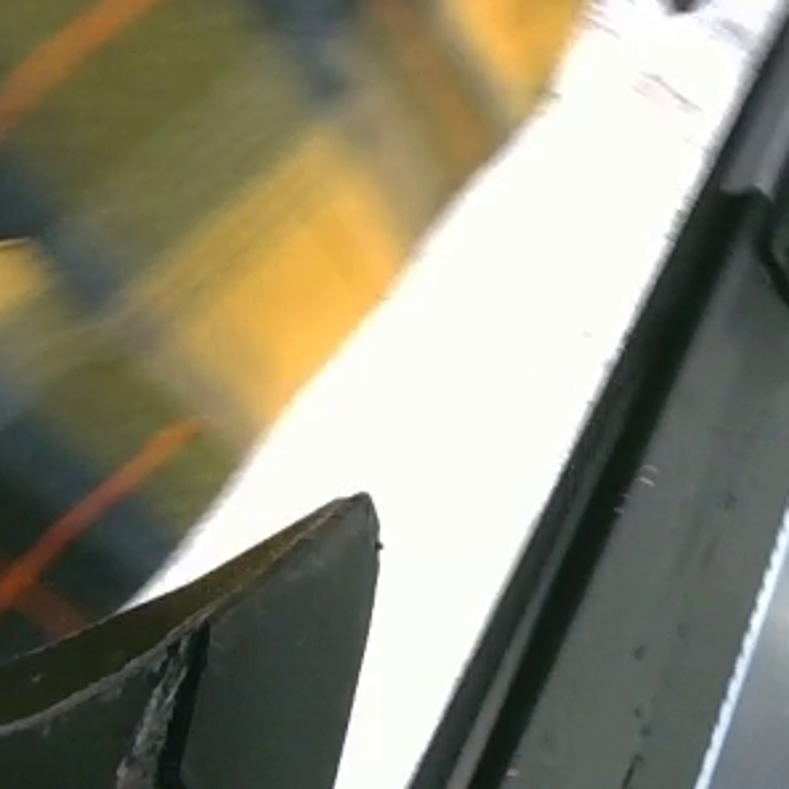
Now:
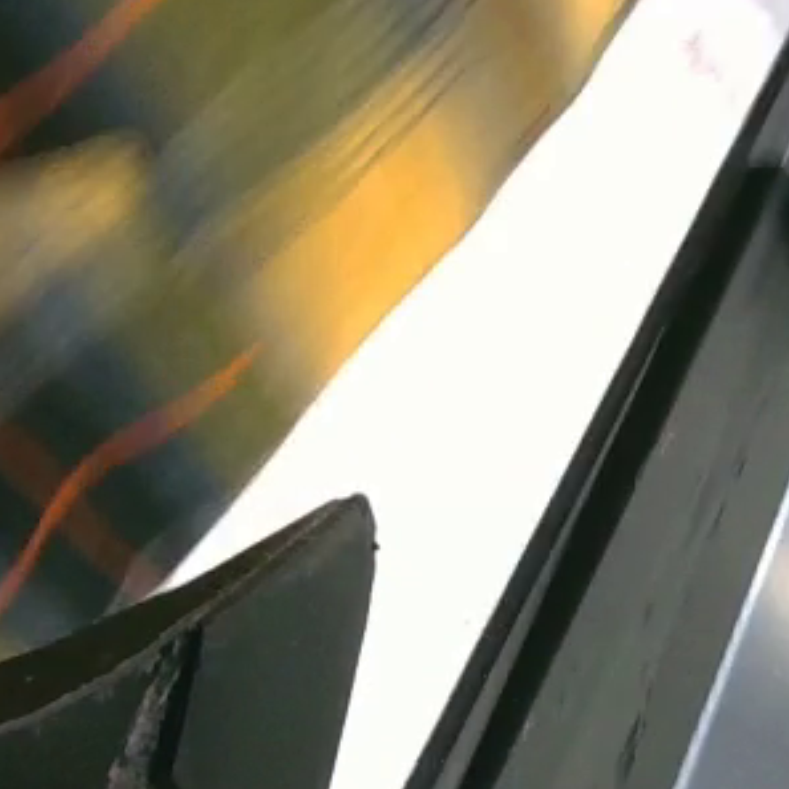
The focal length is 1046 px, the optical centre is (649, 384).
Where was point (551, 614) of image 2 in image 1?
[532, 659]
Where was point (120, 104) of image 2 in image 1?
[5, 194]
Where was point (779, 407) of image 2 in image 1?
[769, 439]
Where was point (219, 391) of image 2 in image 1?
[141, 456]
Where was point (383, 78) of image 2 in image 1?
[288, 144]
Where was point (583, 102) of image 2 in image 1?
[530, 151]
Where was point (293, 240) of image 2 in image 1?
[206, 306]
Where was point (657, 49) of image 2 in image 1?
[607, 94]
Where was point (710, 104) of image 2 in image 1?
[670, 144]
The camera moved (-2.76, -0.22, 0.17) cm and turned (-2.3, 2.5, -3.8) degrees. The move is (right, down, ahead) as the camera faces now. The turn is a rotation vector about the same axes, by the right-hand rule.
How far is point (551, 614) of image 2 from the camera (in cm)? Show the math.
In image 1: (532, 659)
Lens distortion: small
With the camera's turn undone = (532, 659) rotated by (2.3, -2.5, 3.8) degrees = (470, 606)
Disparity in x = 470 − 551 = -81 px
Pixels from centre = 470 − 649 = -179 px
Depth = (focal length × move right − pixels from centre × move ahead) / disparity = (1046 × (-2.76) − (-179) × 0.17) / (-81) = (-2886.96 − (-30.43)) / (-81) = -2856.53 / (-81) = 35.3 cm
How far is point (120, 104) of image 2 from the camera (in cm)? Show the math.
In image 1: (5, 194)
Lens distortion: too large to triangulate
Estimated depth ≈ 16.9 cm
